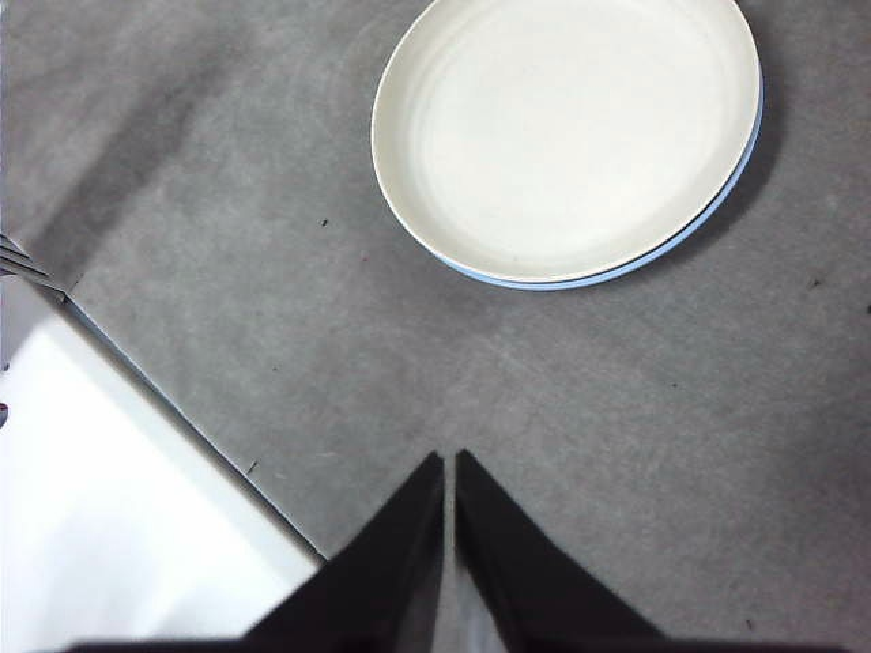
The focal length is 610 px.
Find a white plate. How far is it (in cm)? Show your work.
Pixel: (566, 135)
Edges: (370, 145), (756, 145)
Size in the image = 756 − 370 = 386 px
Physical size ≈ 20.7 cm
Distance = focal length × physical size ÷ size in the image = 610 × 20.7 ÷ 386 = 32.7 cm
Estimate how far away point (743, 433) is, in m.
0.279
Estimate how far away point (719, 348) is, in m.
0.292
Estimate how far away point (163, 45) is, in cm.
50.3
